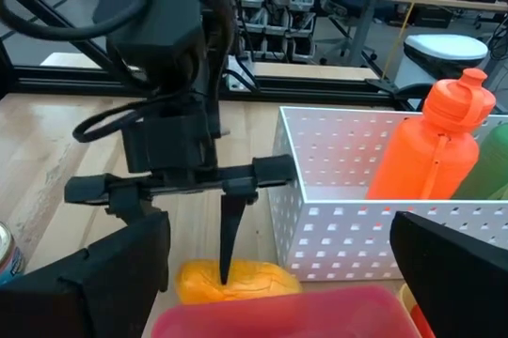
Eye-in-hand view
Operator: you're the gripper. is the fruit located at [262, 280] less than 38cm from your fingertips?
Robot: yes
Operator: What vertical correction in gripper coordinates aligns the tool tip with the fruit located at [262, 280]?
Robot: down by 11.9cm
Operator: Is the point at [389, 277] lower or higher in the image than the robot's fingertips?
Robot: lower
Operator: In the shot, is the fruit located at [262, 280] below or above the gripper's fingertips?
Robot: below
